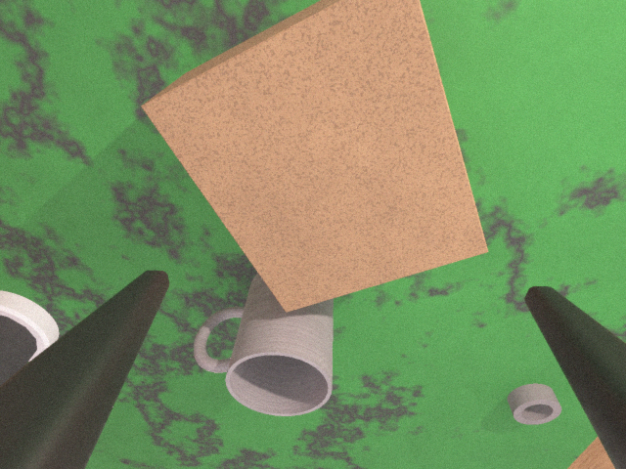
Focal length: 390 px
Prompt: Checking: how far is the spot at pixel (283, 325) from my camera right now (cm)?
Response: Its depth is about 28.8 cm.

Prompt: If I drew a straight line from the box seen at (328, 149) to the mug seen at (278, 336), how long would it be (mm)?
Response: Around 142 mm.

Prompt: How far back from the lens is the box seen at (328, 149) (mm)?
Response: The depth is 207 mm.

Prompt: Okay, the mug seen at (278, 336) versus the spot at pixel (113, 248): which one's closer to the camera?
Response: Looks like the mug seen at (278, 336).

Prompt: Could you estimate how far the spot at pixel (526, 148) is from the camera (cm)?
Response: 27.7 cm.

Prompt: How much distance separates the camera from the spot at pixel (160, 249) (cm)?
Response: I'd estimate 34.8 cm.

